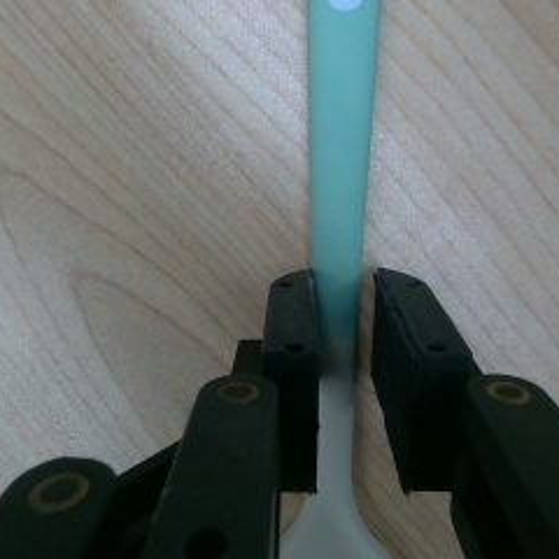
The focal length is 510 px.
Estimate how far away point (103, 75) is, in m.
0.11
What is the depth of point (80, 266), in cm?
11.3
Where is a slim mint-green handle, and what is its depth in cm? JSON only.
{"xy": [345, 24], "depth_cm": 9.4}
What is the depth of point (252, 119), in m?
0.11
